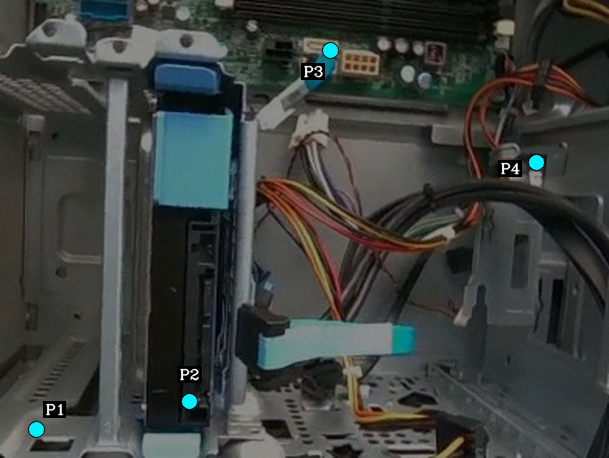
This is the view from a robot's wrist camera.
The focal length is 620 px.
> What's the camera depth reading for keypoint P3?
around 0.315 meters
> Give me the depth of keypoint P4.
around 0.307 meters
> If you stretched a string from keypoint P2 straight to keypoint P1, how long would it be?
around 0.055 meters
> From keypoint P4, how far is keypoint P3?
around 0.116 meters
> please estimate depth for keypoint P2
around 0.183 meters
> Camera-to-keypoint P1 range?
around 0.193 meters
